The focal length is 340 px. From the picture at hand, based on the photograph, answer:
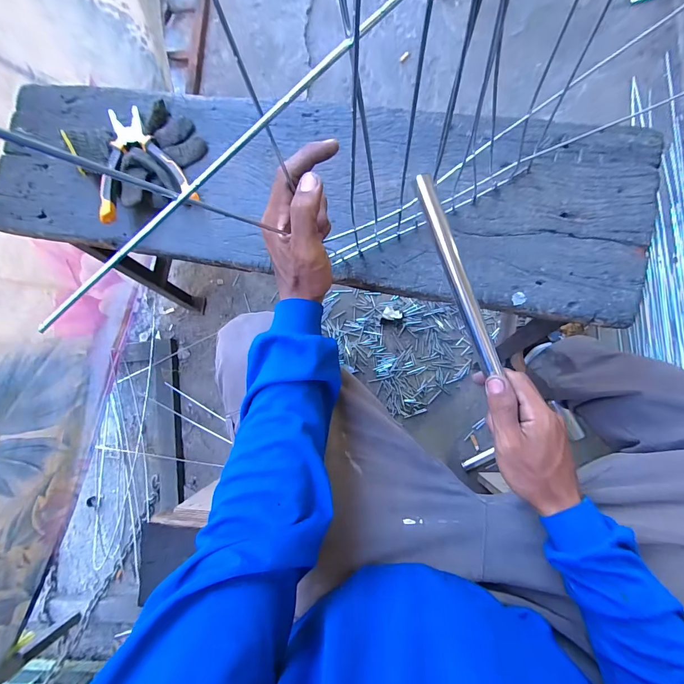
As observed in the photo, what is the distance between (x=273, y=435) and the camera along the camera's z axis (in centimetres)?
29.3

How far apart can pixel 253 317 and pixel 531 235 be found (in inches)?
13.95

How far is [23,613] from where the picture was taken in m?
0.703

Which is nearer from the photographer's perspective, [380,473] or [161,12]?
[380,473]

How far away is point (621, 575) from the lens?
0.268 m

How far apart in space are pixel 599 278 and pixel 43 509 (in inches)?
45.20

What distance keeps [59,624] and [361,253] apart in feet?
3.791

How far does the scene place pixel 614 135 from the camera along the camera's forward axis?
0.424 m

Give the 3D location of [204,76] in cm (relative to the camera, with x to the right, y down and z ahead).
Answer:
(-38.7, -74.5, 97.3)

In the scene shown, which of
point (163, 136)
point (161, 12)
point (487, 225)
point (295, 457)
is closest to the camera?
point (295, 457)

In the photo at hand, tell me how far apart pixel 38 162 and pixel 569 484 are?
83.6cm

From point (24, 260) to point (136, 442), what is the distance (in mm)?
497

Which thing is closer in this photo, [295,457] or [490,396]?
[295,457]

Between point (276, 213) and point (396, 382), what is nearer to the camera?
point (276, 213)

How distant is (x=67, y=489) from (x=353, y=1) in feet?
4.727

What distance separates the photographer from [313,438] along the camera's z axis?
0.306m

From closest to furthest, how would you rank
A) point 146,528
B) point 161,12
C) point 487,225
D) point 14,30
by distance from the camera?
point 487,225, point 146,528, point 14,30, point 161,12

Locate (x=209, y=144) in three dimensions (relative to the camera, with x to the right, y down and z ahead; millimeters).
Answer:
(-196, -290, 508)

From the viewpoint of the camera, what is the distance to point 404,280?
445 mm

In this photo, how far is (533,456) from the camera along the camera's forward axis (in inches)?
11.98

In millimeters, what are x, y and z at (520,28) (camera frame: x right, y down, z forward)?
(447, -785, 875)

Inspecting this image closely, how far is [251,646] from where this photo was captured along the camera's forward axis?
203 millimetres

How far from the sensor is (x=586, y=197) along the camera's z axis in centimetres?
42.3
